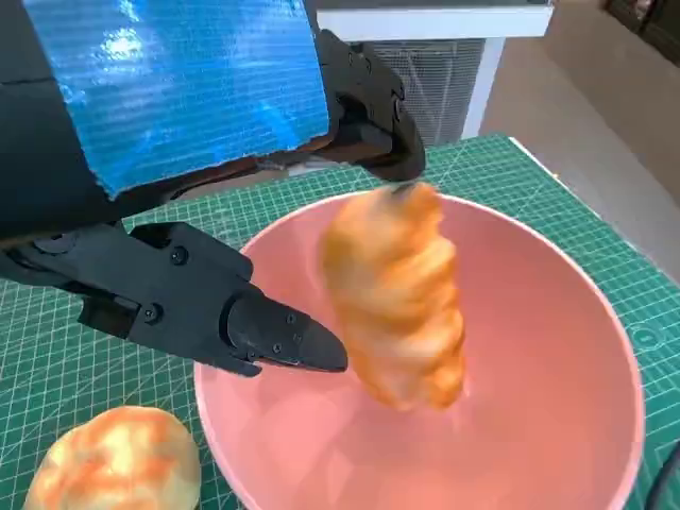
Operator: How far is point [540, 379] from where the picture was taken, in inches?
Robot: roughly 8.7 in
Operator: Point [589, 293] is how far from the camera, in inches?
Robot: roughly 8.0 in
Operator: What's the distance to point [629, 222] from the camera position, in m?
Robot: roughly 1.315 m
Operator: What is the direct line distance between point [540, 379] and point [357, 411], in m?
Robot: roughly 0.105 m
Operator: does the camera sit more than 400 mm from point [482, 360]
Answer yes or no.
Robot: no
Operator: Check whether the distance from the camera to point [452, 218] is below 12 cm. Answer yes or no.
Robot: no
